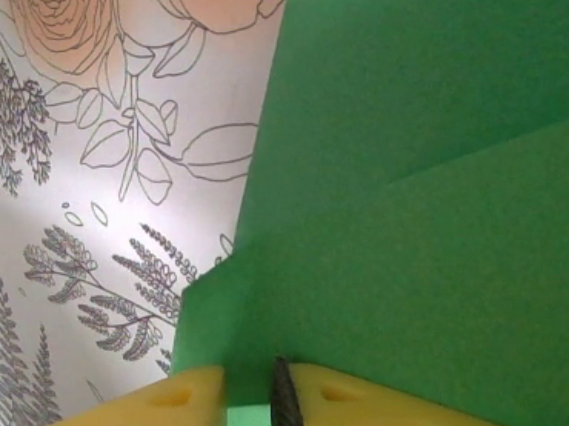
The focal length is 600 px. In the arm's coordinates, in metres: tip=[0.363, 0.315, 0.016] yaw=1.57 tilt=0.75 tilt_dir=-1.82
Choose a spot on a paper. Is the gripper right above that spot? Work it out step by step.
Paper: pixel (492, 179)
Going straight down, the gripper lands at: (258, 391)
Offset right in the image ≈ 0.032 m
Offset up in the image ≈ 0.040 m
Image right, in the arm's axes = (cos(yaw), sin(yaw)) = (cos(1.57), sin(1.57)) = (0.001, 1.000)
Image up, in the arm's axes = (-sin(yaw), cos(yaw)) = (-1.000, 0.001)
Move = offset right · image right + offset up · image up = 0.032 · (0.001, 1.000) + 0.040 · (-1.000, 0.001) = (-0.040, 0.032) m
Target = tip + move = (0.363, 0.315) + (-0.040, 0.032) = (0.323, 0.347) m
Distance to move = √((-0.040)² + 0.032²) = 0.051 m
Lined up (within 0.02 m)? 0.051 ≥ 0.02, so no
